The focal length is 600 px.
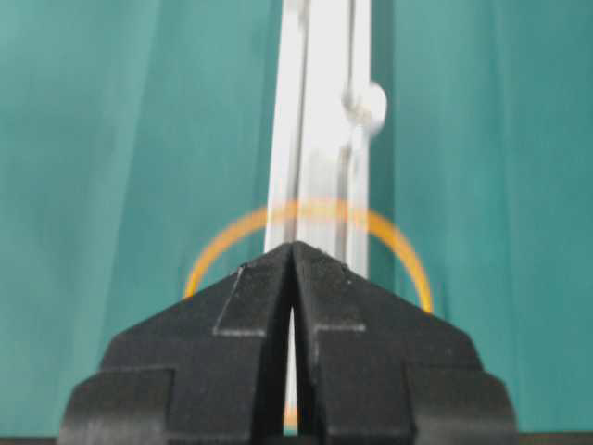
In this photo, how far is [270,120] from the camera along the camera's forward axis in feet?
1.30

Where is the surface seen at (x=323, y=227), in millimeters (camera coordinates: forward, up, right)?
(347, 2, 18)

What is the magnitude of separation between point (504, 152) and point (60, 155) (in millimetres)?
287

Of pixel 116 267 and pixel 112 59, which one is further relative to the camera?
pixel 112 59

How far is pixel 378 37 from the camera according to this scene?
0.43 meters

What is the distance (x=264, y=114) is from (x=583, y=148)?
0.22 m

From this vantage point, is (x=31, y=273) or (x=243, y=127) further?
(x=243, y=127)

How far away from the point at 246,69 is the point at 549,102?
0.696ft

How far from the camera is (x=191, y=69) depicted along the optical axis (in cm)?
40.4

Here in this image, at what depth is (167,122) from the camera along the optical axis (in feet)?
1.27

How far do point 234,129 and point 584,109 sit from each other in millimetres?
244

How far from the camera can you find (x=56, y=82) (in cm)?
39.1

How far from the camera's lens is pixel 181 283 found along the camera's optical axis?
354 mm

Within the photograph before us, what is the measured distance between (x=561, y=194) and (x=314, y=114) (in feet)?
0.56

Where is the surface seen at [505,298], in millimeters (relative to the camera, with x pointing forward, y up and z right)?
(369, -41, 130)

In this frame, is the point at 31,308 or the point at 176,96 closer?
the point at 31,308

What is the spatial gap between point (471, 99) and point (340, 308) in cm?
35.6

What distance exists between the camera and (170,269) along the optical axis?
356mm

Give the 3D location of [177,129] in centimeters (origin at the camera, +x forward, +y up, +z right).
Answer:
(38.7, 6.6, -7.4)

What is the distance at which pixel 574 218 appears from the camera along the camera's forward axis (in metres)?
0.39

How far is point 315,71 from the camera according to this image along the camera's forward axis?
15.03 inches
